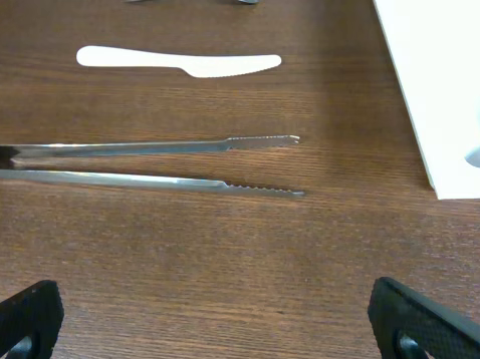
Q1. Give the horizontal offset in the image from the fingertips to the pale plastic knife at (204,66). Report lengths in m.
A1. 0.011 m to the left, roughly.

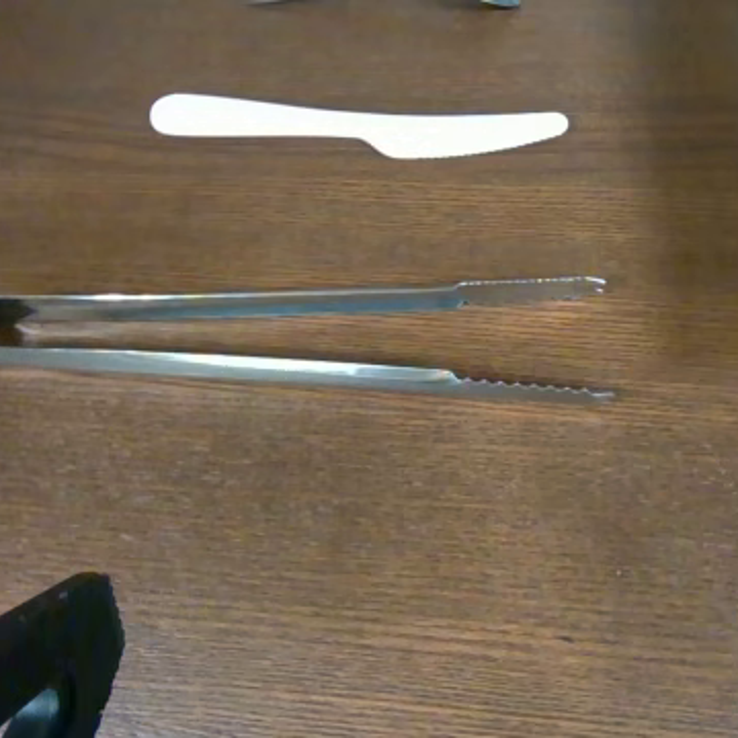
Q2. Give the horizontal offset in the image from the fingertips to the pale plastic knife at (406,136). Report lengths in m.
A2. 0.013 m to the left, roughly.

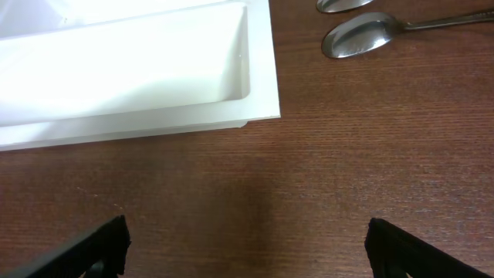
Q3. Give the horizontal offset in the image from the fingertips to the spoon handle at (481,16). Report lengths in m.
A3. 0.205 m to the right, roughly.

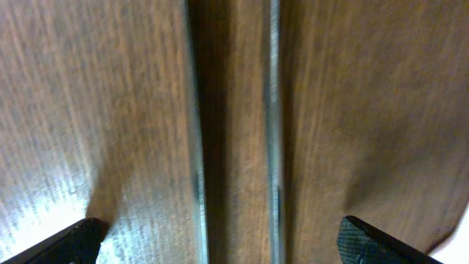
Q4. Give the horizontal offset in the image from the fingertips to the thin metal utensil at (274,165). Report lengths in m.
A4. 0.021 m to the right, roughly.

